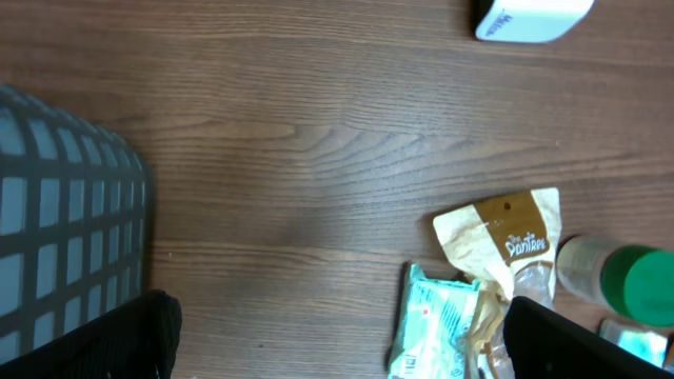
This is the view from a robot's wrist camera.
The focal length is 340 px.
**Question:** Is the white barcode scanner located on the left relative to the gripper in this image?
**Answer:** No

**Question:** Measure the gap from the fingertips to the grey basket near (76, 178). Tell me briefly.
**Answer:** I estimate 18.7 cm.

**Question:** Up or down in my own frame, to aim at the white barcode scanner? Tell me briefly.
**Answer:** Shift up.

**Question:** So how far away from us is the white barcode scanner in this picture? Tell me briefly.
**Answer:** Maybe 31.1 cm.

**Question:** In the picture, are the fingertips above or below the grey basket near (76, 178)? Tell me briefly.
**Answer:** In the picture, the fingertips are below the grey basket near (76, 178).

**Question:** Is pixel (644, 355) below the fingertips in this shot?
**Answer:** Yes.

